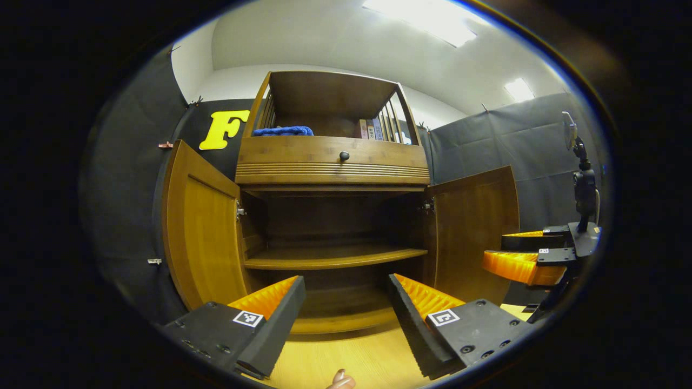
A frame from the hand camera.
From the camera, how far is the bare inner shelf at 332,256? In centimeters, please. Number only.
52.0
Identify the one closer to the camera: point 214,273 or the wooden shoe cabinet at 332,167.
point 214,273
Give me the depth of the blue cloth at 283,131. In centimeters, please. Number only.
50.4
